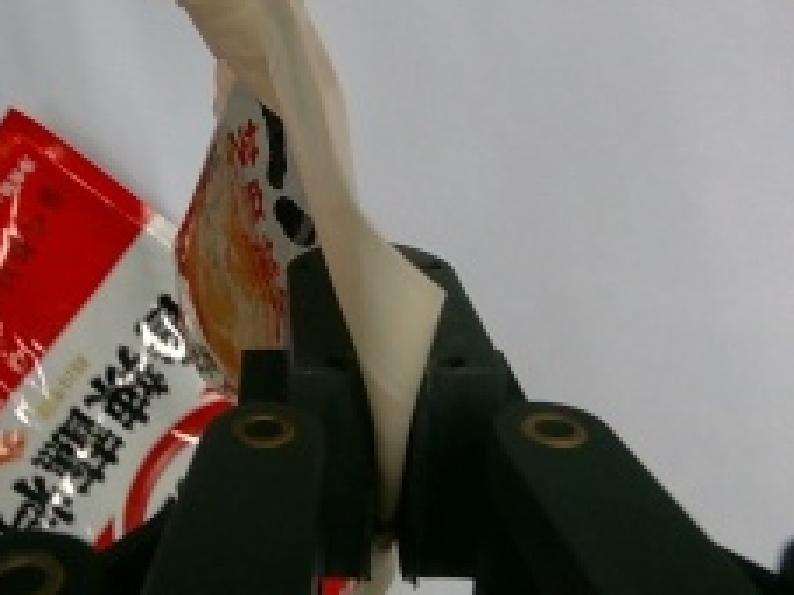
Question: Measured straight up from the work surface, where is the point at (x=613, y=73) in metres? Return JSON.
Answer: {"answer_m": 0.00}

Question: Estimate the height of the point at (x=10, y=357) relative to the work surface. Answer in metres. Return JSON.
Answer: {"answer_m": 0.02}

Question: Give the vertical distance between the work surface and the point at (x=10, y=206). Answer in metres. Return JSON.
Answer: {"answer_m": 0.02}

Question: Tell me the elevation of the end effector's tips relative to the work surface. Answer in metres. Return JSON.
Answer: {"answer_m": 0.20}

